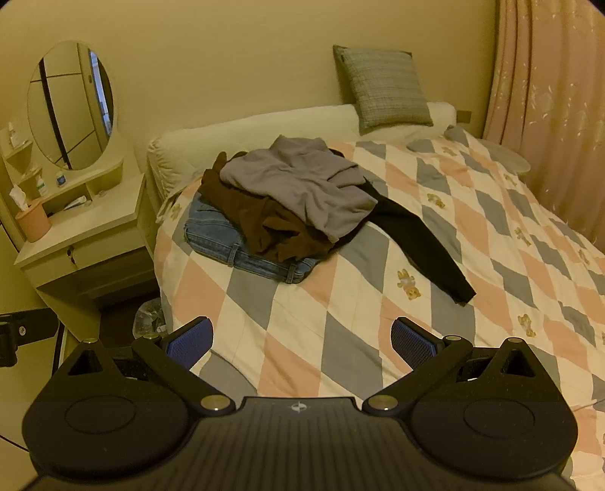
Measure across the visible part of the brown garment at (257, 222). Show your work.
True size ≈ 10.9 cm
Edge pixels: (244, 239), (275, 201)
Apparent size = sqrt((275 - 244)^2 + (239 - 201)^2) = 49 px
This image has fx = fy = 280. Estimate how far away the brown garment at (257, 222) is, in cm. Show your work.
Distance from the camera = focal length * true size / apparent size = 280 * 10.9 / 49 = 62.3 cm
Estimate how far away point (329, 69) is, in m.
1.043
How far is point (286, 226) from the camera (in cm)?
57.1
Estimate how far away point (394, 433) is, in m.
0.045
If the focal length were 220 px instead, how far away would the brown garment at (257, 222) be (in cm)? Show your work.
Distance from the camera = focal length * true size / apparent size = 220 * 10.9 / 49 = 48.9 cm
